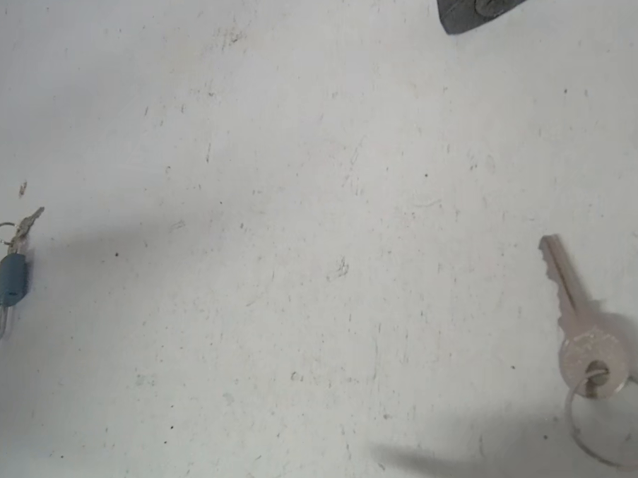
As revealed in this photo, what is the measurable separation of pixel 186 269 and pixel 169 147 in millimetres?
68

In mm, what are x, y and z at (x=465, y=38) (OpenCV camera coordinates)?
(47, -57, 151)

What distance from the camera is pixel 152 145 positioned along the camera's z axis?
10.09 inches

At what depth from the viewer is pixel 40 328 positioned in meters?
0.28

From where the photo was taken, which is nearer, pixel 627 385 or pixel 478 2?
pixel 627 385

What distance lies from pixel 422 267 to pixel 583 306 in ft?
0.15

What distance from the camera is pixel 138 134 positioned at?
0.27 m

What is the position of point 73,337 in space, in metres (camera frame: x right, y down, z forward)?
(-0.130, 0.052, 0.256)

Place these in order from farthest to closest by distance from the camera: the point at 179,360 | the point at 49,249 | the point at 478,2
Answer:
the point at 49,249 → the point at 179,360 → the point at 478,2

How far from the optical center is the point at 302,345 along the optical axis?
156 mm

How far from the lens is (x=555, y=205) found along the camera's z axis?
0.387ft

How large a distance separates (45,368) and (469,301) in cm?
24.6

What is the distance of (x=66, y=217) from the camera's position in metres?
0.30

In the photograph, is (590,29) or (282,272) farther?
(282,272)

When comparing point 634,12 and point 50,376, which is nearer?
point 634,12

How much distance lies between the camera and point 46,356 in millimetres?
270

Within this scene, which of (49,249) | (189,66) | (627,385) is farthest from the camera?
(49,249)

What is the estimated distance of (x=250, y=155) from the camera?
202mm

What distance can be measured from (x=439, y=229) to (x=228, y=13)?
16.5 cm

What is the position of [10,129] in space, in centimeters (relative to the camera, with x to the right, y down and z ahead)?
(-24.4, -7.8, 40.8)

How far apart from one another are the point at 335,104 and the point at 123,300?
0.453 feet

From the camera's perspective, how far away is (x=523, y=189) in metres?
0.12

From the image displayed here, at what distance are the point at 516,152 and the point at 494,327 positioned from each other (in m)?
0.05
